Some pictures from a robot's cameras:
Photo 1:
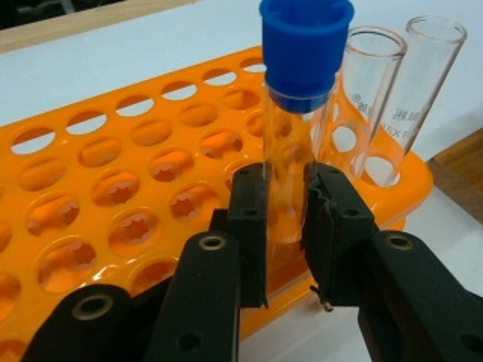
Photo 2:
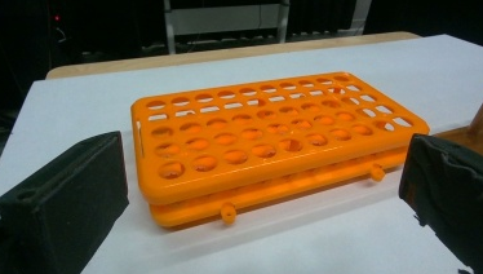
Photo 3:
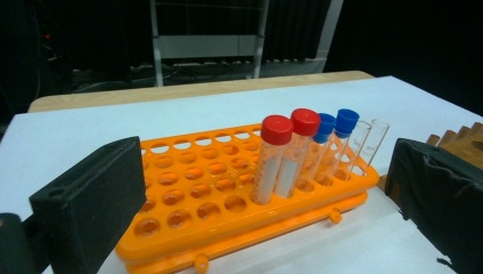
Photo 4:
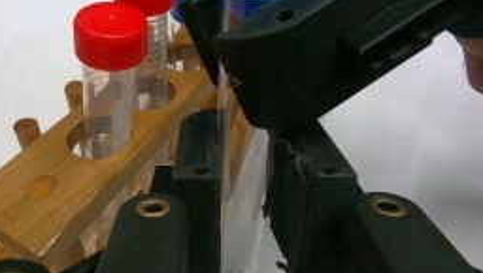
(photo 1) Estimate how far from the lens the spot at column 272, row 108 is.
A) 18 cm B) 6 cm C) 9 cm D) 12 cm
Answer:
B
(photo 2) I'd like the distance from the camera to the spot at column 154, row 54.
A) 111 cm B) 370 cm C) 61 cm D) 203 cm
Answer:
D
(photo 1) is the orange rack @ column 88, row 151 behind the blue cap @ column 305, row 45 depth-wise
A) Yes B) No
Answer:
A
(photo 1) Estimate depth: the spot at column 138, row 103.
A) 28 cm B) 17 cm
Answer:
B
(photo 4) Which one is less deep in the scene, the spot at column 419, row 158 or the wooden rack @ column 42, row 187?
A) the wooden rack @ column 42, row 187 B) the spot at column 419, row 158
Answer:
A
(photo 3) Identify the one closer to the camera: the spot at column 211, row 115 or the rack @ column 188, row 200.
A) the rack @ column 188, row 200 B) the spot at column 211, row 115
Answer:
A
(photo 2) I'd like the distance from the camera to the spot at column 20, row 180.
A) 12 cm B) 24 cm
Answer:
B
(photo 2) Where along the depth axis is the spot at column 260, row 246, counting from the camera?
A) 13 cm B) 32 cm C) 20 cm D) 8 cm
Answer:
C
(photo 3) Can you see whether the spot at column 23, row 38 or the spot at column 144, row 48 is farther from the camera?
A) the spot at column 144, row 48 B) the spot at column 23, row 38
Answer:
A
